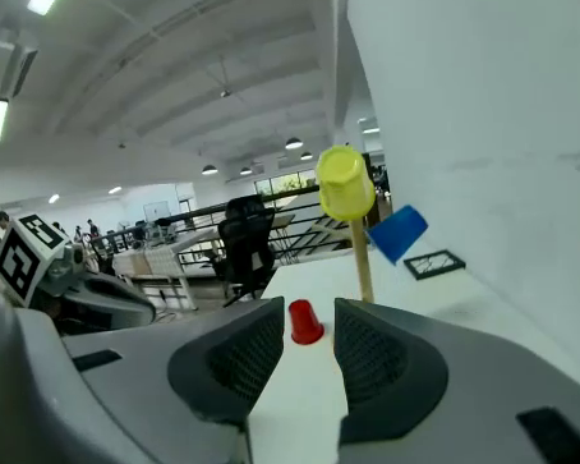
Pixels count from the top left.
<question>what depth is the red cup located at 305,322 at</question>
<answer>Roughly 379 millimeters.</answer>
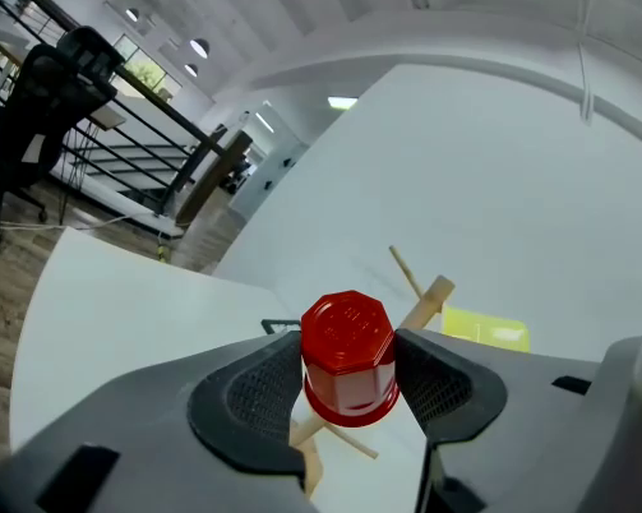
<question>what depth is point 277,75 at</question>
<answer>Roughly 1810 millimeters.</answer>
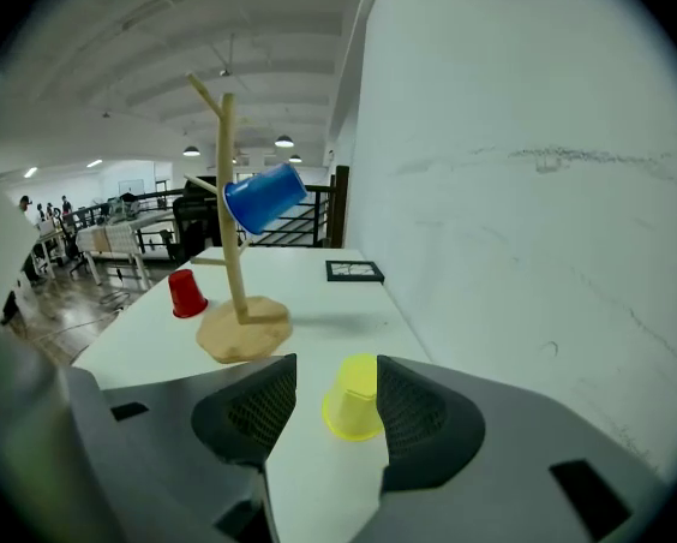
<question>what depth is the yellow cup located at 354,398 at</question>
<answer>Roughly 135 millimeters.</answer>
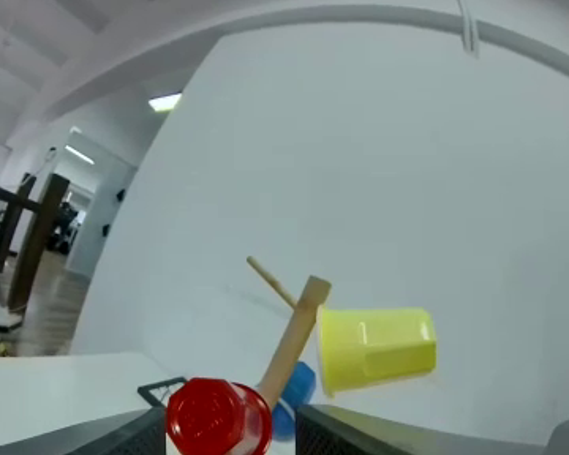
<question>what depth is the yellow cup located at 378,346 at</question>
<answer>Roughly 144 millimeters.</answer>
